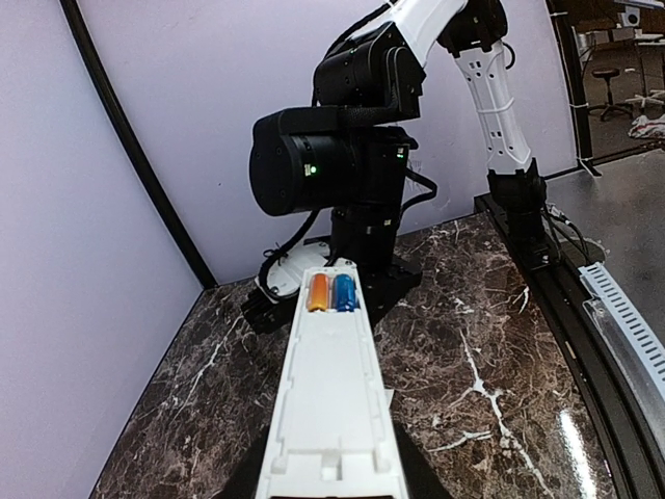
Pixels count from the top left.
How far away does the point at 186,468 sit from the point where this was shot? Reply in plain English. -> The camera is separated from the point at 186,468 by 16.4 inches.
Depth to the point at 118,86, please. Reply in plain English. -> The point at 118,86 lies at roughly 28.5 inches from the camera.
What's the spatial distance between the point at 186,468 and the point at 394,337? Reply in plain English. -> The vector from the point at 186,468 to the point at 394,337 has a length of 14.2 inches.
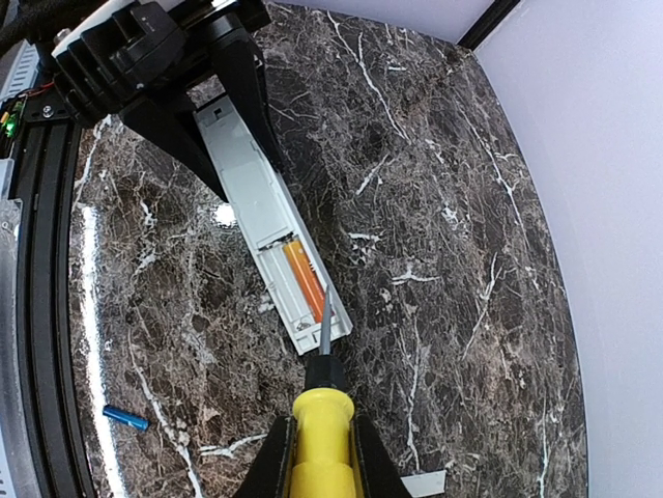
How far away does the point at 627,187 sit from the point where this was shot? Reply in plain English. -> The camera is separated from the point at 627,187 by 16.5 inches.
Depth to the point at 584,305, please. Reply in plain English. -> The point at 584,305 lies at roughly 19.6 inches from the camera.
What's the spatial distance between the point at 189,378 and the point at 627,187? Reply in plain English. -> The vector from the point at 189,378 to the point at 627,187 has a length of 26.1 inches.
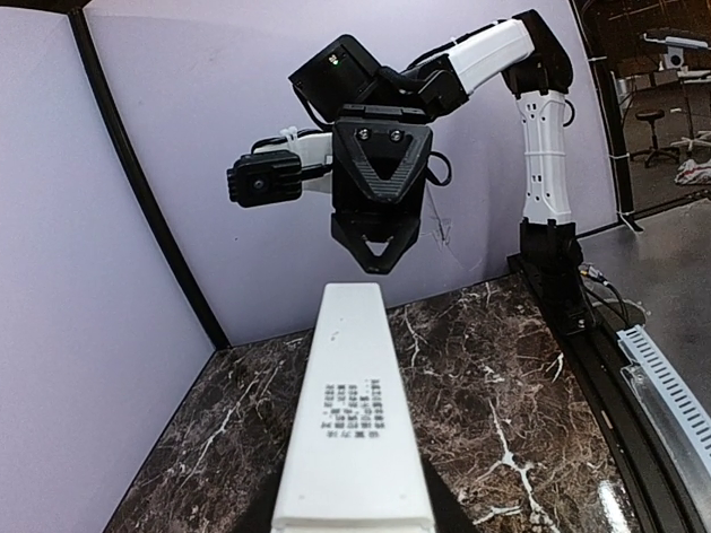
How far away does the point at 594,167 sit from the point where this was shot? Reply in plain English. -> The camera is separated from the point at 594,167 by 27.2 inches.
Depth to the point at 599,451, please. Reply in plain English. -> The point at 599,451 lies at roughly 12.8 inches from the camera.
What's the spatial distance between the point at 599,451 and the point at 387,267? Reply in plain English. -> The vector from the point at 599,451 to the point at 387,267 has a length of 12.7 inches.
